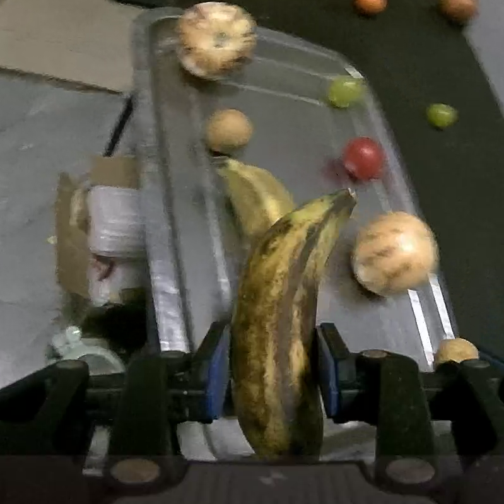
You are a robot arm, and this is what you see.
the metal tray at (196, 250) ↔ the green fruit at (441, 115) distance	31 centimeters
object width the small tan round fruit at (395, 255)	5 centimeters
